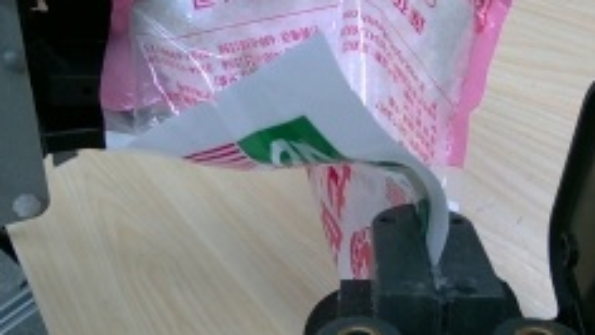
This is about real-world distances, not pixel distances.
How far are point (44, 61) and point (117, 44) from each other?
22mm

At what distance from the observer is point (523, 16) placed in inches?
16.08

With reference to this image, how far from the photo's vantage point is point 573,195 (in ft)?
0.472

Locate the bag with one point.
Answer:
(341,39)

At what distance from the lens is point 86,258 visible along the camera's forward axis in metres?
0.387

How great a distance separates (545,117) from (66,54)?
10.53 inches

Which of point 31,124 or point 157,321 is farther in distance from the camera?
point 157,321

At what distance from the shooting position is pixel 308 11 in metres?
0.180

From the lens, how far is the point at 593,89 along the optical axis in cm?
12.1

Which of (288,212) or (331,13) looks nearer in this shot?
(331,13)

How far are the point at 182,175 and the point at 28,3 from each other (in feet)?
0.816

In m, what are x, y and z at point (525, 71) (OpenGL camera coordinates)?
(0.156, 0.066, -0.364)

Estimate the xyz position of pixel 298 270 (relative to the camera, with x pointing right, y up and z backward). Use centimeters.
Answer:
(0.2, -5.9, -31.4)

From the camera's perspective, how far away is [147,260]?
0.365 m

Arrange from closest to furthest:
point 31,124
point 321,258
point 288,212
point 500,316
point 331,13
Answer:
point 500,316
point 31,124
point 331,13
point 321,258
point 288,212

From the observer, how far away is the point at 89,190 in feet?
1.454

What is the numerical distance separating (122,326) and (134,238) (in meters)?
0.069

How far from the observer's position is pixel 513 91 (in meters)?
0.354
